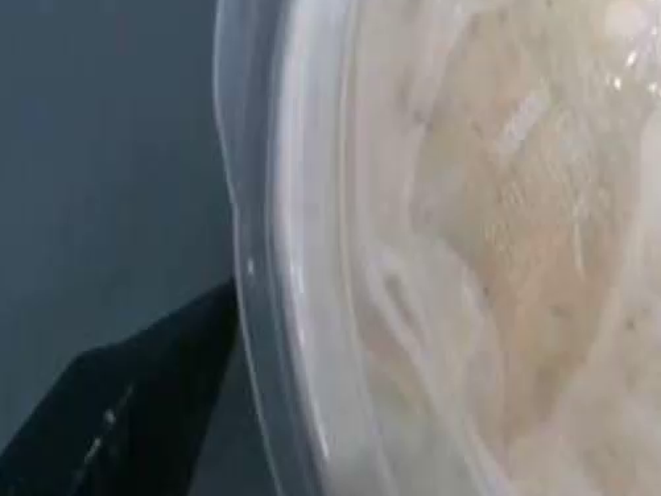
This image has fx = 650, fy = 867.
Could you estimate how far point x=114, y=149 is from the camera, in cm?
13.7
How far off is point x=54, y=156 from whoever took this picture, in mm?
130
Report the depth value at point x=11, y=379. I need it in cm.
11.9
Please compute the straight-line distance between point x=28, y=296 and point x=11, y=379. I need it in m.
0.011
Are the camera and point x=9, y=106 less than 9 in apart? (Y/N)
Y
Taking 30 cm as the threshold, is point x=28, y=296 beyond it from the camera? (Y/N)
N
